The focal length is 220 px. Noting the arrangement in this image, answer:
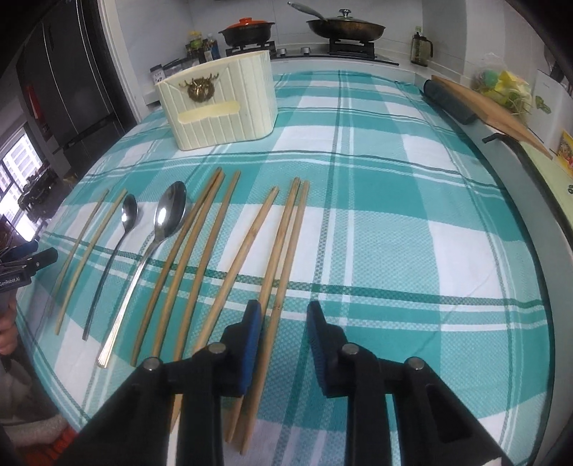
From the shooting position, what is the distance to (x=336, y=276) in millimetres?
154

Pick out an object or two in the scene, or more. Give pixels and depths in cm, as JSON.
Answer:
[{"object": "cream holder", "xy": [222, 104], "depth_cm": 23.7}, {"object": "checked worktop", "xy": [412, 233], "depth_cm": 16.6}]

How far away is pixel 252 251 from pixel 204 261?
1.58 inches

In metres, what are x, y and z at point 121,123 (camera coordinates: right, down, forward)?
(-0.718, -0.557, 0.664)

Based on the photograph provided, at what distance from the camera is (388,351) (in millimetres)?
118

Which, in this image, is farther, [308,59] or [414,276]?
[308,59]

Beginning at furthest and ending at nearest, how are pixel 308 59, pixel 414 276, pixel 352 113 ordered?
pixel 308 59
pixel 352 113
pixel 414 276

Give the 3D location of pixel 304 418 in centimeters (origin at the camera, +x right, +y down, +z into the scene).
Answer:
(1.3, 10.1, 10.1)

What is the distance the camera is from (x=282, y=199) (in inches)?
8.12

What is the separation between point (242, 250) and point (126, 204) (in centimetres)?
16.5

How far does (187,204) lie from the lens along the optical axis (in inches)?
8.74

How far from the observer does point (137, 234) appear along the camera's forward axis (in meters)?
0.204

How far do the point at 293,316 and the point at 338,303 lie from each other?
0.032m

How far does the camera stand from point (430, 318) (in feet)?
0.406

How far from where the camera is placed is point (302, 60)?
1.610 feet

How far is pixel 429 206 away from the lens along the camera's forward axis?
18.0 cm

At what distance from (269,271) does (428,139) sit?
1.023ft

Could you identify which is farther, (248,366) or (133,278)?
(133,278)
